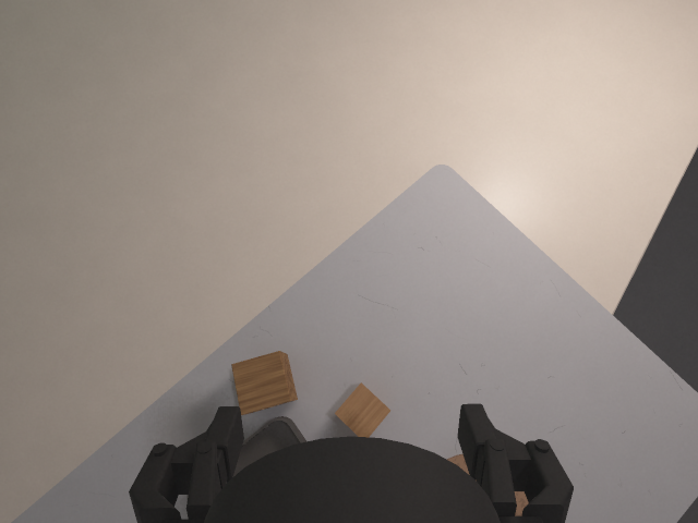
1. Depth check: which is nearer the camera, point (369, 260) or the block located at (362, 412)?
The block located at (362, 412) is in front.
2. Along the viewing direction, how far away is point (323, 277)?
It's 0.390 meters away.
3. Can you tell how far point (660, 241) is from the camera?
1.322 meters, roughly.
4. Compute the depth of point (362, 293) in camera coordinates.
Close to 0.385 meters.
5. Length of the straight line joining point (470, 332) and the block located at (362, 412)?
They're about 0.122 meters apart.
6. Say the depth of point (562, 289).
The camera is 0.383 meters from point (562, 289).
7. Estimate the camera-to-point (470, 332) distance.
Point (470, 332) sits about 0.373 meters away.
